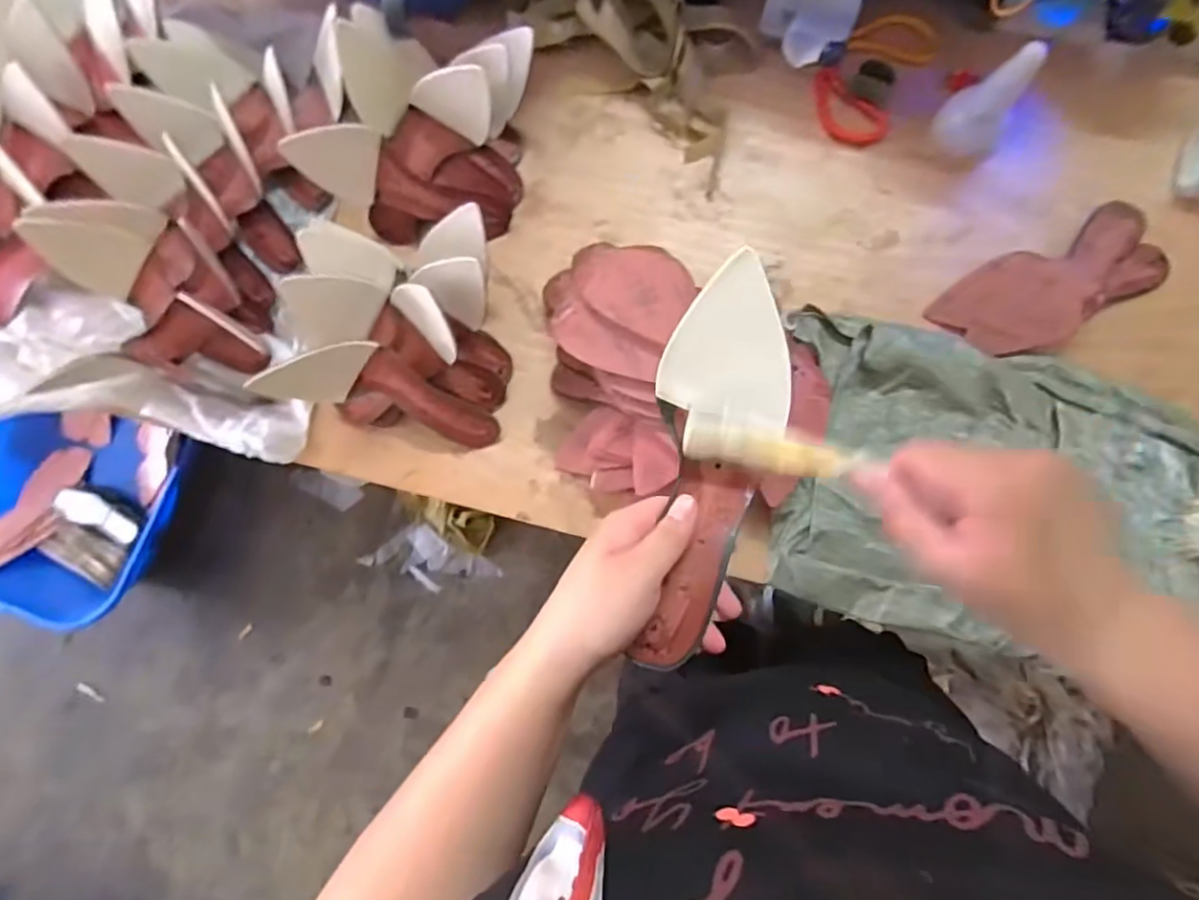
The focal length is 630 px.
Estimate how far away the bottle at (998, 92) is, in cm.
61.6
